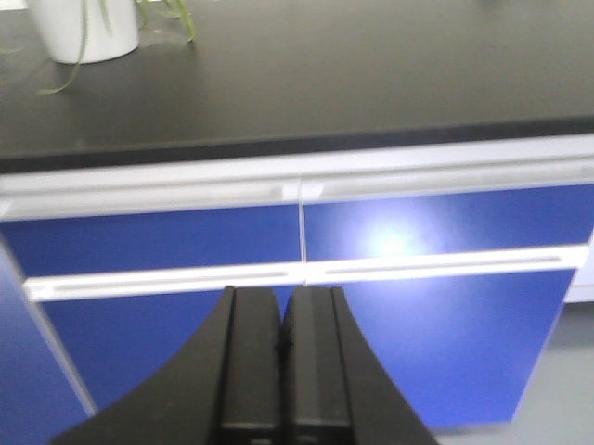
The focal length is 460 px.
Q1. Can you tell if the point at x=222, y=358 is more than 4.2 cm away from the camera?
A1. yes

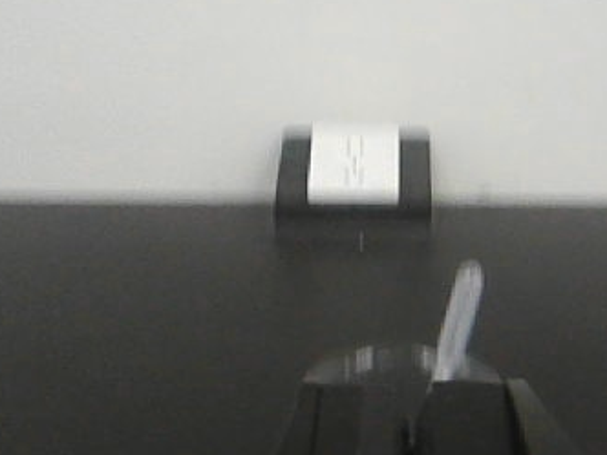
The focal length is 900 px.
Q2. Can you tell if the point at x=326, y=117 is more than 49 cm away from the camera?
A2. yes

